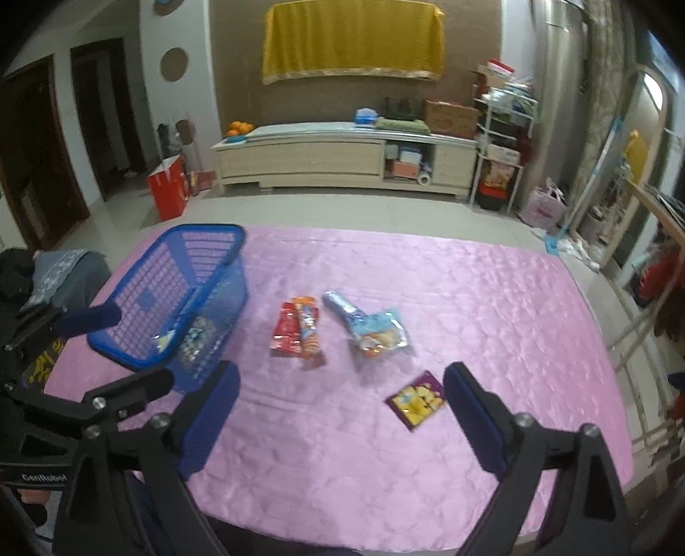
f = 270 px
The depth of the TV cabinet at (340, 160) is 1.565 metres.
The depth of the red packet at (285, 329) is 0.399 metres.
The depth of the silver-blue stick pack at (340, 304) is 0.419 metres.
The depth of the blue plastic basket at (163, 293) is 0.403 metres.
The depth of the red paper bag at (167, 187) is 1.428 metres.
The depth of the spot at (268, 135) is 1.480 metres.
